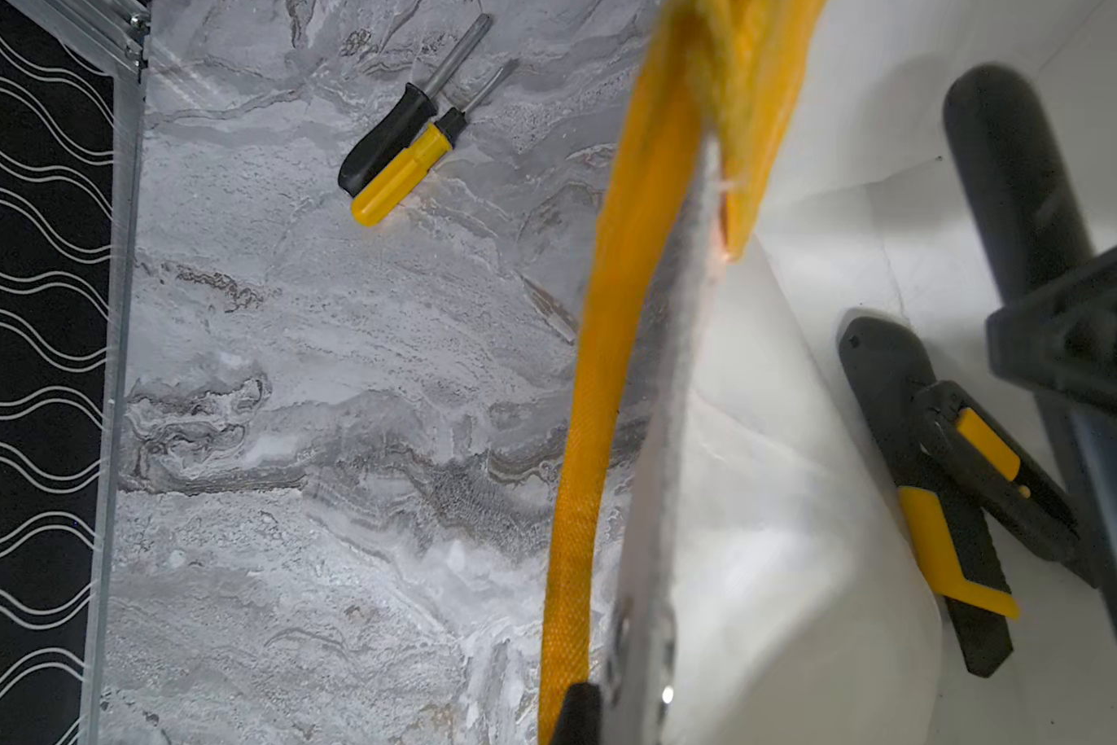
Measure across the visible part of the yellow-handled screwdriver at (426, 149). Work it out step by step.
Real span ~ 14.1 cm
Edge pixels: (356, 220), (516, 60)
Span in the image = sqrt((516 - 356)**2 + (220 - 60)**2) = 226 px
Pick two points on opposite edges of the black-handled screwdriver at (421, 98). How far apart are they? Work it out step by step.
Real span ~ 14.3 cm
Edge pixels: (344, 190), (490, 17)
Span in the image = sqrt((490 - 344)**2 + (190 - 17)**2) = 226 px
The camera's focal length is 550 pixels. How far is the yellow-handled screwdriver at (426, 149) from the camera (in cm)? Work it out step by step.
Depth = focal length * real span / span in the image = 550 * 14.1 / 226 = 34.3 cm
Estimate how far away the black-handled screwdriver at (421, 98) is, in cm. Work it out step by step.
Depth = focal length * real span / span in the image = 550 * 14.3 / 226 = 34.8 cm
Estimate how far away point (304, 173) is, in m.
0.371
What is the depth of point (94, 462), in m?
0.373
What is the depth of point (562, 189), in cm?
33.3
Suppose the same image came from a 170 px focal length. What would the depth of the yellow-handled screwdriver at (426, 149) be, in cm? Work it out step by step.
Depth = focal length * real span / span in the image = 170 * 14.1 / 226 = 10.6 cm
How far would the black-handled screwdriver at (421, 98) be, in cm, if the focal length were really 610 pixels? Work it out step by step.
Depth = focal length * real span / span in the image = 610 * 14.3 / 226 = 38.6 cm
